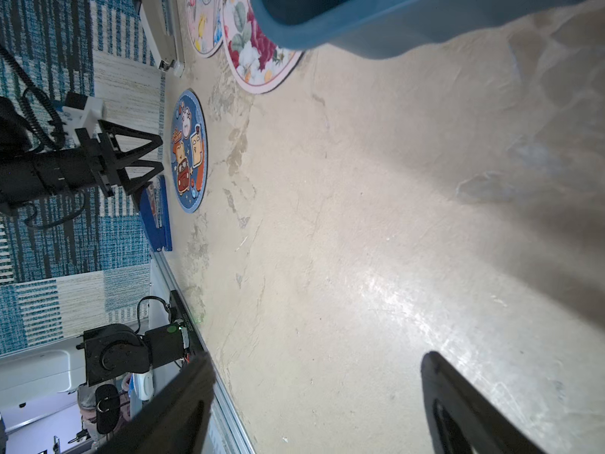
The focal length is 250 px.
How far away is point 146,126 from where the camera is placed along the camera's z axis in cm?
60.0

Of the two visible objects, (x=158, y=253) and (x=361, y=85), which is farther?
(x=158, y=253)

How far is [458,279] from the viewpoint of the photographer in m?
0.131

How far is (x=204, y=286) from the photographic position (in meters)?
0.430

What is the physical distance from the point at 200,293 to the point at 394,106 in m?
0.411

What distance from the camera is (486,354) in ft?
0.406

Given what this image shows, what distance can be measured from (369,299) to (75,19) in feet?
2.145

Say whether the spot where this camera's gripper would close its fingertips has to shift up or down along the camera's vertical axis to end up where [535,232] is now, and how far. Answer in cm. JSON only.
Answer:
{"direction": "up", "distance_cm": 4.8}

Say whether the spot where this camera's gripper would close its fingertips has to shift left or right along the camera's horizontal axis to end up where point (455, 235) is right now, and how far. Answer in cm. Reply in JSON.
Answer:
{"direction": "right", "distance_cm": 7.5}

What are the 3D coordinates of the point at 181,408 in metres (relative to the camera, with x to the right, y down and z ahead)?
(-0.035, 0.049, 0.077)

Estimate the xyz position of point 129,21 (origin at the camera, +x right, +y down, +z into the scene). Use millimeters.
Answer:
(-329, -368, 507)

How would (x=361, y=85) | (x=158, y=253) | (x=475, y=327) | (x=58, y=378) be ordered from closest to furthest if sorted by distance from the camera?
1. (x=475, y=327)
2. (x=361, y=85)
3. (x=58, y=378)
4. (x=158, y=253)

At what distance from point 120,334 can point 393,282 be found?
0.462 m

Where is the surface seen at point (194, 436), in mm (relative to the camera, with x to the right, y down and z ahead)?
(-35, 63, 85)

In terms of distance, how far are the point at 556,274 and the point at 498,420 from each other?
7.6 centimetres

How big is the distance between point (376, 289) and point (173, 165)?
0.467 metres

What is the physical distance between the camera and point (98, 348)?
40.8 cm

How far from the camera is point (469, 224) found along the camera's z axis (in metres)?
0.125

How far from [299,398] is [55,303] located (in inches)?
28.64

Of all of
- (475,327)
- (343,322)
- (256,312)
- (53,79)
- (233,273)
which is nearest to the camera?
(475,327)

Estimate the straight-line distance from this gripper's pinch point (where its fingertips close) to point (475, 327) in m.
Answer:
0.089

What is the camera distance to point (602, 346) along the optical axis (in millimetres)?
93

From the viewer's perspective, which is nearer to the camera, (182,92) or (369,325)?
(369,325)

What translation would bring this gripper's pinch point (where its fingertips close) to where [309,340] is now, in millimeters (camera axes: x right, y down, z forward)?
(1, 45, 136)

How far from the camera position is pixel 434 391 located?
0.085 meters

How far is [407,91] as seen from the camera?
0.475 feet

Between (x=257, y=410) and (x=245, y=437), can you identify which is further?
(x=245, y=437)
